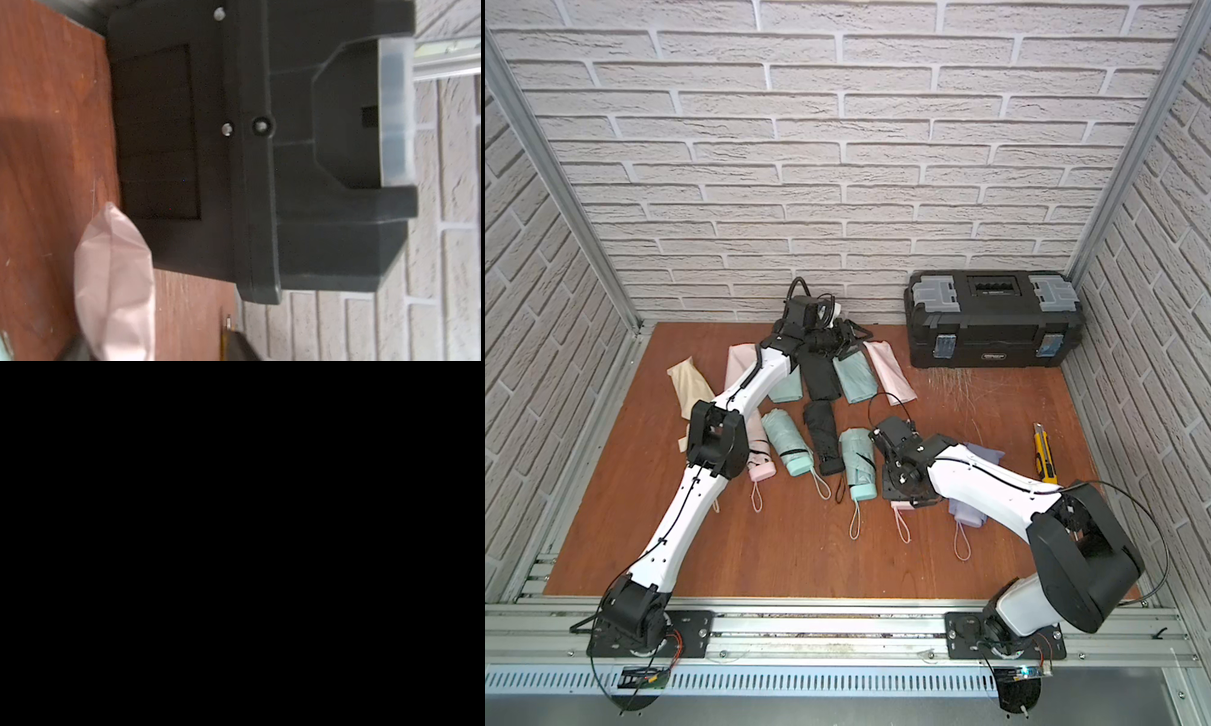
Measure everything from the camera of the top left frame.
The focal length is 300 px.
camera depth of the surface at [343, 50] (cm) = 18
camera depth of the surface at [241, 322] (cm) = 66
camera depth of the surface at [65, 321] (cm) = 16
camera depth of the surface at [41, 80] (cm) = 14
